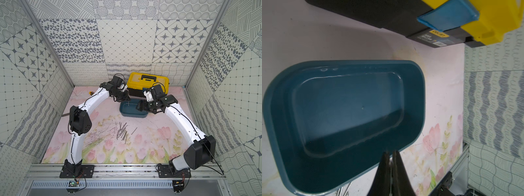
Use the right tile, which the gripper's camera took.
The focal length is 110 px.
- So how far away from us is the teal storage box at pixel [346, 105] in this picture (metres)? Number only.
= 0.207
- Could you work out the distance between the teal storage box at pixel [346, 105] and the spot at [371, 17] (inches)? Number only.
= 6.0
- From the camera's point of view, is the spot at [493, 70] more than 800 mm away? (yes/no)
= no
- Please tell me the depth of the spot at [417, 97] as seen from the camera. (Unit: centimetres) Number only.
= 25.6
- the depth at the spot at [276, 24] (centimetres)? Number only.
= 14.0
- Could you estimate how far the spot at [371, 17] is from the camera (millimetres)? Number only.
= 182
